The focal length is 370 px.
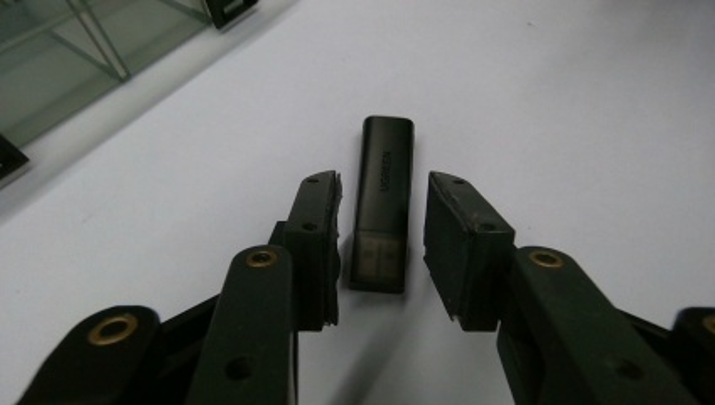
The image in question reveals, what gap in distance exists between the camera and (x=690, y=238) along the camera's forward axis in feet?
0.389

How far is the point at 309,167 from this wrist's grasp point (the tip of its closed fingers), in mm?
38

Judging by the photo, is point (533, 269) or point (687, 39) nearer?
point (533, 269)

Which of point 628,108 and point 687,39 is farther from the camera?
point 687,39

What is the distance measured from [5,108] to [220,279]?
0.094m

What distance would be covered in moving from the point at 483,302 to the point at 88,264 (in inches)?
4.48

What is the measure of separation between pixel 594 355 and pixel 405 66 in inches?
5.42

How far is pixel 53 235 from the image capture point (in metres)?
0.116

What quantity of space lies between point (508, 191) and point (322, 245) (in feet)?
0.264

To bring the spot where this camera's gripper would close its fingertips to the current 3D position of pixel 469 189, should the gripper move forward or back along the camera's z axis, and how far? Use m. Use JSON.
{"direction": "back", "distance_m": 0.025}

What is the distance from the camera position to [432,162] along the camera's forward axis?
5.24 inches

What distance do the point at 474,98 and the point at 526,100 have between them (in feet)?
0.071

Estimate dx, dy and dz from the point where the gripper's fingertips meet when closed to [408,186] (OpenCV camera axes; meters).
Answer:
(0.007, -0.013, 0.004)

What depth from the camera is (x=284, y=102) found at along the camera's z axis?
0.147m

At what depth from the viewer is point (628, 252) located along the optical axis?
0.381ft

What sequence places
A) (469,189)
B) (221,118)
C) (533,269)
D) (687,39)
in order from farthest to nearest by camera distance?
1. (687,39)
2. (221,118)
3. (469,189)
4. (533,269)

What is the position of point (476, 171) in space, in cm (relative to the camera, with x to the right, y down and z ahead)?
(4.3, -1.1, 13.1)

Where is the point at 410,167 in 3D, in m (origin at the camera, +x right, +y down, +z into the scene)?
(0.018, -0.012, 0.122)

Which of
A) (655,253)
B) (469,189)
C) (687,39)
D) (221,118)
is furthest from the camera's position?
(687,39)

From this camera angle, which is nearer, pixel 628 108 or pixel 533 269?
pixel 533 269

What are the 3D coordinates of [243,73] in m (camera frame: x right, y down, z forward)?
(-0.049, -0.055, 0.156)

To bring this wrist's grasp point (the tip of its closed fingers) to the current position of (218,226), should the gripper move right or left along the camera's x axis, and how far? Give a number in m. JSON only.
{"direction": "left", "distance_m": 0.055}

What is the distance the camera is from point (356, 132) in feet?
0.458

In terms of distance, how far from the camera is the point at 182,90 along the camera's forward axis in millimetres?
150

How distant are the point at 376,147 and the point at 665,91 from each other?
13.2 centimetres

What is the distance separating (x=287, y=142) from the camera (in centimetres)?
13.6

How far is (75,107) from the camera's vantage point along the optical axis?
0.140m
